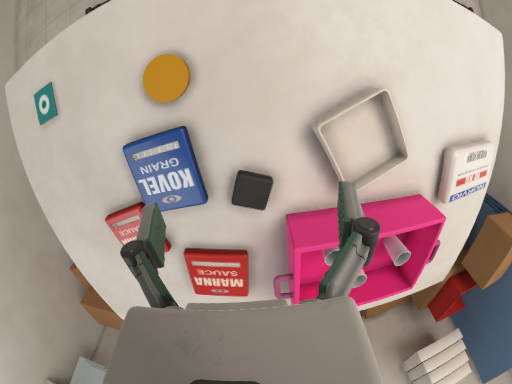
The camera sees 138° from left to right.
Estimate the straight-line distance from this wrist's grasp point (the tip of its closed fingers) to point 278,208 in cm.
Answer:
35.8

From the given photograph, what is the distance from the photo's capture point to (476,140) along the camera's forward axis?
41.3cm

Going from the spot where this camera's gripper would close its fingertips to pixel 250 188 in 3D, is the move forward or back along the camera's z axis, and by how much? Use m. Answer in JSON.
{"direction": "forward", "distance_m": 0.291}

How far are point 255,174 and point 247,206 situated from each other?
0.075 meters

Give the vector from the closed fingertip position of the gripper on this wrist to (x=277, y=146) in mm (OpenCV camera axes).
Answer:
(52, -106, 280)

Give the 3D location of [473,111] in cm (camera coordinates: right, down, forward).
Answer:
(67.0, -24.8, 37.0)

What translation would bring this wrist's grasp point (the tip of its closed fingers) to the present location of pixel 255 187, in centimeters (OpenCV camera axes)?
(0.6, -2.0, 29.1)

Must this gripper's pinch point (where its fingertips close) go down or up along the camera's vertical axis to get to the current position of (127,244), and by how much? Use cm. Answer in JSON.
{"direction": "down", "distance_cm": 2.1}

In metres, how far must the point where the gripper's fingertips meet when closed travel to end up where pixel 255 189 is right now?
0.293

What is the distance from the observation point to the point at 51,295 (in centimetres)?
107.3

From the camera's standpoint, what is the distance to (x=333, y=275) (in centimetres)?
7.8

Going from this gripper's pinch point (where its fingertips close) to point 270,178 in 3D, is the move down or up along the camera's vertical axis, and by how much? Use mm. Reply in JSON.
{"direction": "up", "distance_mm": 39}

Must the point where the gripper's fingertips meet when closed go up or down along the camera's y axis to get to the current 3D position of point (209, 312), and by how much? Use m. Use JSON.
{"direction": "down", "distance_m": 0.026}

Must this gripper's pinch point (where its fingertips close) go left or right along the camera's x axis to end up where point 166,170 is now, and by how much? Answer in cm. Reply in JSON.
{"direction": "left", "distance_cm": 18.5}

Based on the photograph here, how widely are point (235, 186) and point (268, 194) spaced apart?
2.88 inches

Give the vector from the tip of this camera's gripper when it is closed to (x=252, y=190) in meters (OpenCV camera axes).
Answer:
(-0.001, -0.013, 0.294)

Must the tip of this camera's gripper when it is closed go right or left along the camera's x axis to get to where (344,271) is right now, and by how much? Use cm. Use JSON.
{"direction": "right", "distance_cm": 4.5}

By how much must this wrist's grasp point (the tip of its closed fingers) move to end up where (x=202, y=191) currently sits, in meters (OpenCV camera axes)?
(-0.110, -0.011, 0.296)

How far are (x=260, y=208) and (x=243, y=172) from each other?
0.091m

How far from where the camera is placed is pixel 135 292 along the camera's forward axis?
2.269ft
